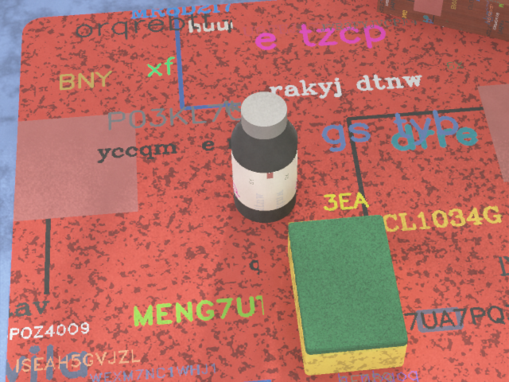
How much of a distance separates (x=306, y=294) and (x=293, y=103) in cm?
19.5

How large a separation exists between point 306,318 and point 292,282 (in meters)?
0.056

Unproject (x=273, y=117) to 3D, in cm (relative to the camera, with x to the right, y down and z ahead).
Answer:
(1.3, -4.8, 73.7)

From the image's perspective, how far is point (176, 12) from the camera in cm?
93.4

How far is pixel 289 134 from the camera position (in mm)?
754

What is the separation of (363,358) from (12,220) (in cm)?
27.1

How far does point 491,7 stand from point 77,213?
1.169 ft

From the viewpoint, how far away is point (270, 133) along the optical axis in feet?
2.424

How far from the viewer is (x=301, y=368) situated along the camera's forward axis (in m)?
0.735

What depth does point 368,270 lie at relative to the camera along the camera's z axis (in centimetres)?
74.0

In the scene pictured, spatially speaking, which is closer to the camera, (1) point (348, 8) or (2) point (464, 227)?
(2) point (464, 227)

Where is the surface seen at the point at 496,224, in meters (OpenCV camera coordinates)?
(0.170, 0.024, 0.801)

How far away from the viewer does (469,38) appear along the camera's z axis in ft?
2.988

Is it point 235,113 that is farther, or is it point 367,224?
point 235,113

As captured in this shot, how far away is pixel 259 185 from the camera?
770 mm

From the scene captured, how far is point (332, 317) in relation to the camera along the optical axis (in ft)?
2.357

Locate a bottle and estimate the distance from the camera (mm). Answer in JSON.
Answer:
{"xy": [264, 159], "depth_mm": 750}

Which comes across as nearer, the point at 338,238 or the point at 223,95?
the point at 338,238
